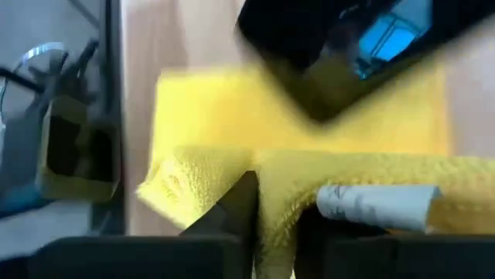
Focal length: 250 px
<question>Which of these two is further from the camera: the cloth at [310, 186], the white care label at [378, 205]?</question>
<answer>the cloth</answer>
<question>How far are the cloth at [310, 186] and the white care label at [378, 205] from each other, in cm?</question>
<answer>2.3 cm</answer>
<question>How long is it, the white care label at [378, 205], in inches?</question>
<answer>1.0 in</answer>
